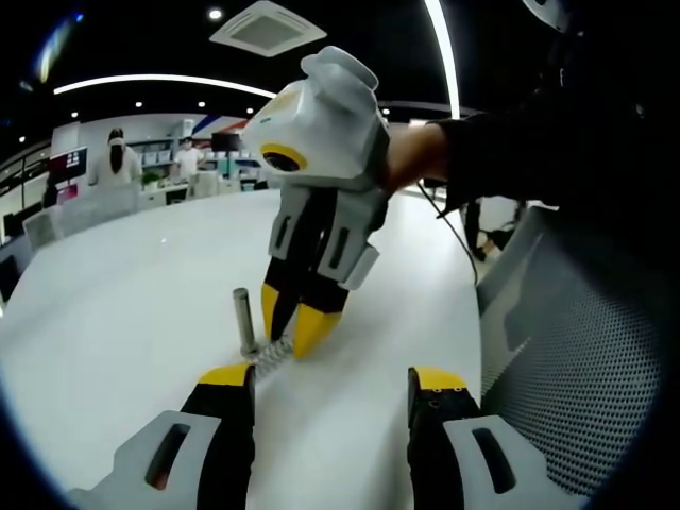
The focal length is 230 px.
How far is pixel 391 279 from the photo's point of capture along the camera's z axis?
0.32 meters

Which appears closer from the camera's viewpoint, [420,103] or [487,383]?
[487,383]

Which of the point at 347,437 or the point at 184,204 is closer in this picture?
the point at 347,437

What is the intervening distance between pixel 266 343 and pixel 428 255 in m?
0.36

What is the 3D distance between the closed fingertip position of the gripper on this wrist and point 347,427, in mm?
46

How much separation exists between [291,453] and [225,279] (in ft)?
0.78

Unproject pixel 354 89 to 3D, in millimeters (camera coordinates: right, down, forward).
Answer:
(9, -91, 92)

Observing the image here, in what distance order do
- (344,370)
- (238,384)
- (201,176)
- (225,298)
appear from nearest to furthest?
(238,384)
(344,370)
(225,298)
(201,176)

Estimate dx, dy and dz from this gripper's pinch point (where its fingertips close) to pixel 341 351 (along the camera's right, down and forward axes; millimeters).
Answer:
(0, 16, 67)

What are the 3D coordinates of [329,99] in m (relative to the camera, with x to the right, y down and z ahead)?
(-0.004, -0.082, 0.091)

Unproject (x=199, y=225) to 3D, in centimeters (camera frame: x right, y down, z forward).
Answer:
(-37.3, -10.2, 52.4)

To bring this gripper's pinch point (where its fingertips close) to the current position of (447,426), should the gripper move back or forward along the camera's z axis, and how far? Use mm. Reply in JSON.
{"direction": "back", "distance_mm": 61}

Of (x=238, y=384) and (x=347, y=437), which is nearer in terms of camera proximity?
(x=238, y=384)

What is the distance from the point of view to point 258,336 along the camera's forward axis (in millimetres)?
188

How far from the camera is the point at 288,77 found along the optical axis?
3092 millimetres

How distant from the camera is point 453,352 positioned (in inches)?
7.26

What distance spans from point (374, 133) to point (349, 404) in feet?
0.57

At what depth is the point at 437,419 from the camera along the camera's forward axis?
2.40 inches

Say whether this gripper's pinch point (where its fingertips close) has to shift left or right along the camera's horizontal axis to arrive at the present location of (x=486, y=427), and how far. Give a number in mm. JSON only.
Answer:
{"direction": "right", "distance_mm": 47}

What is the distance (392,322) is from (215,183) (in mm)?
3301

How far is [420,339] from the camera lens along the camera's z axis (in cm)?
20.2

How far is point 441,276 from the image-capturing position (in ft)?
1.12

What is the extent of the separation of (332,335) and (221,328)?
106 mm

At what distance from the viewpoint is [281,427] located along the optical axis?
11.1 cm

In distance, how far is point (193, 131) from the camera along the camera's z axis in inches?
134.02

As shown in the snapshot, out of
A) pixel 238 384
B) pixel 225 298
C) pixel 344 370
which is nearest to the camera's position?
pixel 238 384

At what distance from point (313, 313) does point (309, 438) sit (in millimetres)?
83
